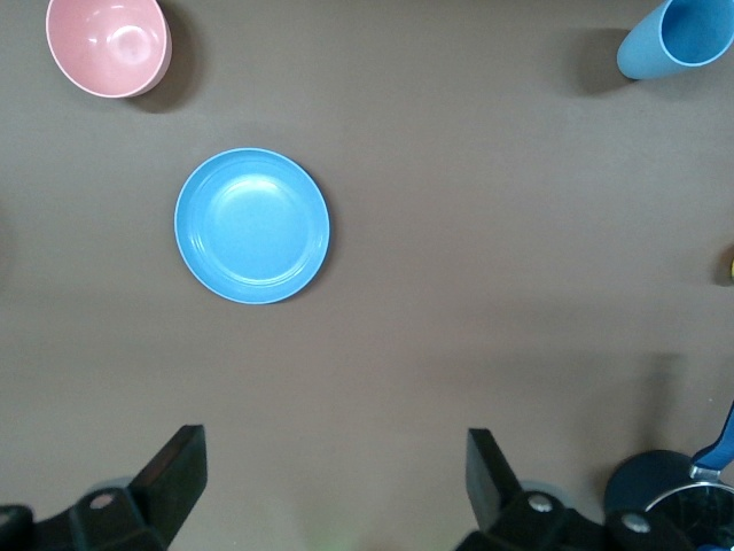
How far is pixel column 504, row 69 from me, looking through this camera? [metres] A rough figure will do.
0.54m
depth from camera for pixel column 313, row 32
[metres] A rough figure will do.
0.54m
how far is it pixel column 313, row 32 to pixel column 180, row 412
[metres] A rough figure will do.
0.55m
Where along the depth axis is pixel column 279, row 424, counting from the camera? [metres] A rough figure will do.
0.64m
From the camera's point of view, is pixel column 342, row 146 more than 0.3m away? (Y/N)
Y
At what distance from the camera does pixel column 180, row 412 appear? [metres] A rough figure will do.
0.64m
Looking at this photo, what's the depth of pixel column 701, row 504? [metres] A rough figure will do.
0.56m
